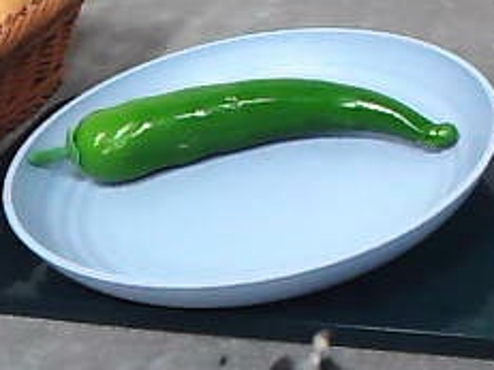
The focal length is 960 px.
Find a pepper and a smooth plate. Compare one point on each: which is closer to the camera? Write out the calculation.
Pepper: pixel (247, 120), depth ≈ 41.3 cm
Smooth plate: pixel (247, 249), depth ≈ 36.5 cm
Comparison: 36.5 < 41.3
Closer: smooth plate
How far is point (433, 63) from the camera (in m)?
0.420
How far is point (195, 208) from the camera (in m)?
0.394
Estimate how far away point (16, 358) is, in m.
0.341
